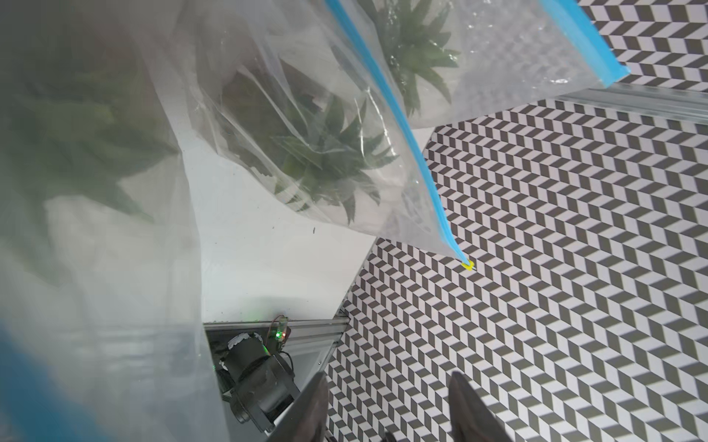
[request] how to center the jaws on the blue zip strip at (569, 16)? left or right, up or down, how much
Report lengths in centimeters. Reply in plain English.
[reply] The lateral and vertical move bringing the gripper in line with the blue zip strip at (569, 16) is 12.1 centimetres to the right and 13.0 centimetres up.
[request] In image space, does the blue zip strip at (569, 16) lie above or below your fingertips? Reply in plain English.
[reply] The blue zip strip at (569, 16) appears above the fingertips in the 2D image.
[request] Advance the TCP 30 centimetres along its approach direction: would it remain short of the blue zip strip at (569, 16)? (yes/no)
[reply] no
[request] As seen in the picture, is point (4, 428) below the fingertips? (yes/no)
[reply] Yes.
